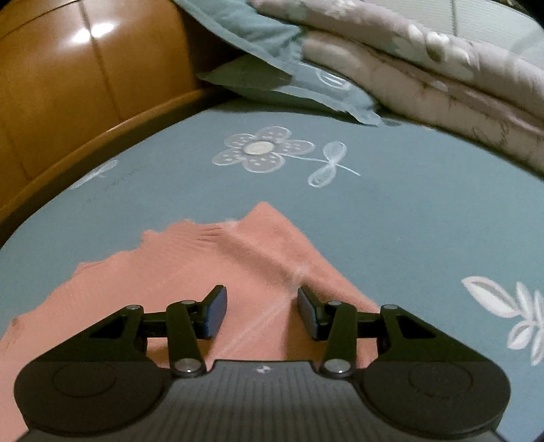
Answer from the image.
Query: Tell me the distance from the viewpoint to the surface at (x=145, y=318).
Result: Approx. 81 mm.
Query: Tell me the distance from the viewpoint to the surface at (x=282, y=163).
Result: Approx. 338 mm.
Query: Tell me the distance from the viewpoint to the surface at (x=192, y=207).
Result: Approx. 293 mm.
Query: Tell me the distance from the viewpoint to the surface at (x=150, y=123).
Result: Approx. 535 mm.
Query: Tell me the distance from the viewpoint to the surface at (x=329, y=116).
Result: Approx. 454 mm.
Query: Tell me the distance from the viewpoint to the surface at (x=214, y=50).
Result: Approx. 563 mm.
